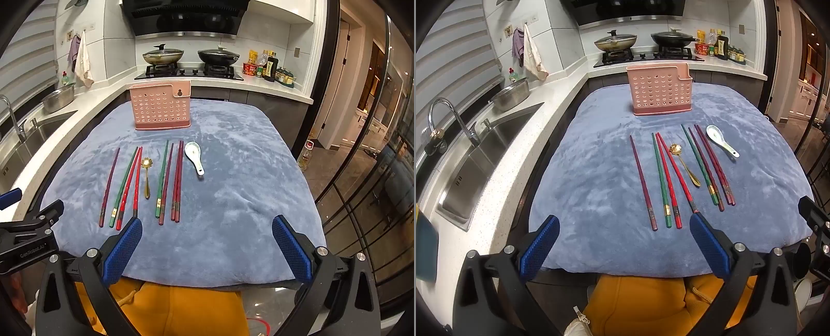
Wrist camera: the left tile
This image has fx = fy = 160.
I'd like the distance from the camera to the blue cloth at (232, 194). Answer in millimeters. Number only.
319

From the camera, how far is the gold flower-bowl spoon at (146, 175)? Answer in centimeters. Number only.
34.4

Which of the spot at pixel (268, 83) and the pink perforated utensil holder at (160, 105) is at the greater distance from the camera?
spot at pixel (268, 83)

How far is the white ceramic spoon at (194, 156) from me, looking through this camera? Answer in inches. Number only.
15.4

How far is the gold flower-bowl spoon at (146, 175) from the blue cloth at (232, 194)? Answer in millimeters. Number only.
193

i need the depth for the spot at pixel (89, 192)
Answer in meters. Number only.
0.295

